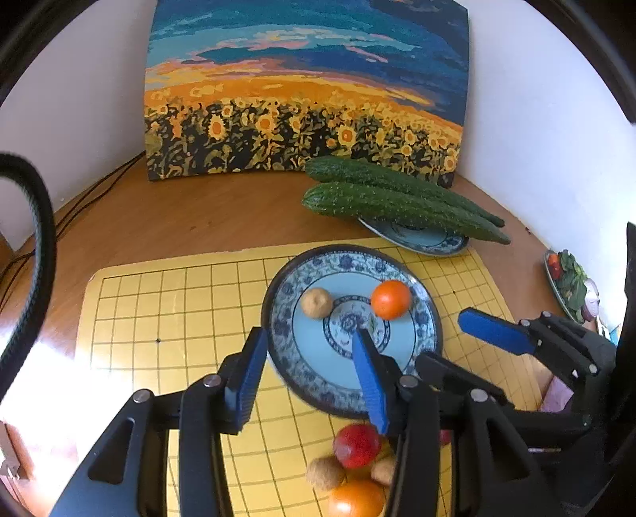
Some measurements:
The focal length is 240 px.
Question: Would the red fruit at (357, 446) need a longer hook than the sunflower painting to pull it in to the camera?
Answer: No

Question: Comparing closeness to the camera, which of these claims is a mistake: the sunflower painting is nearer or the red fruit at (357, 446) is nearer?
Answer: The sunflower painting is nearer

